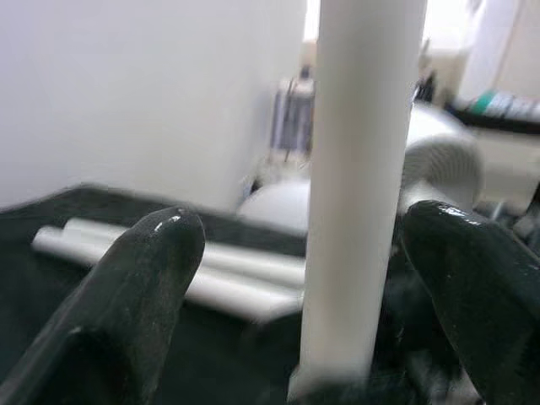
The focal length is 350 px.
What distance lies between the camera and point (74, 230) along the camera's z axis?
456mm

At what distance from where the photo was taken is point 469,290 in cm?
7.2

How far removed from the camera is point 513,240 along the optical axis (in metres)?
0.071

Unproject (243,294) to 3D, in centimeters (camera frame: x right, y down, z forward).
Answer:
(-3.4, 9.3, 36.7)

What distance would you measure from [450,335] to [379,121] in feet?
0.190

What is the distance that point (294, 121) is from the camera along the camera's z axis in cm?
108.4

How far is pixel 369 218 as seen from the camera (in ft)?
0.343

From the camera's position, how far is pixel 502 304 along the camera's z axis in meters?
0.064

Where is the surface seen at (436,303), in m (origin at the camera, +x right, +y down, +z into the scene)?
(0.040, 0.023, 0.085)

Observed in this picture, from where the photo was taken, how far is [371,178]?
10.1cm

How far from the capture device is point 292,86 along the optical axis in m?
1.035

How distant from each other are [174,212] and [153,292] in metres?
0.028

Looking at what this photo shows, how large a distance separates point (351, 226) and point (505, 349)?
0.050 m

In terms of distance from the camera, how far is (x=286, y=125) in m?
1.095

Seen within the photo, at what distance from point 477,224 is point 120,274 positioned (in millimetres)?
76

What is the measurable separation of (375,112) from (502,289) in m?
0.055

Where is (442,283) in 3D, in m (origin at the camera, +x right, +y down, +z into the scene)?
(0.040, 0.018, 0.081)
